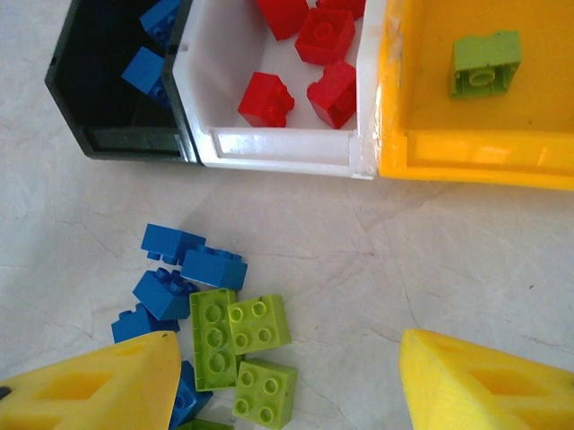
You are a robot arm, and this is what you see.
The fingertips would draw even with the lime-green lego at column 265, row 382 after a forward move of 7.2 centimetres.
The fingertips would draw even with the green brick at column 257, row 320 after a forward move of 10.0 centimetres.
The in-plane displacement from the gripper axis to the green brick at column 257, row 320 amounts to 1.7 centimetres to the left and 8.2 centimetres down.
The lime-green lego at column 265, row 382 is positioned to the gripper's left.
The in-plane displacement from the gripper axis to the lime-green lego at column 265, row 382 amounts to 1.2 centimetres to the left and 10.5 centimetres down.
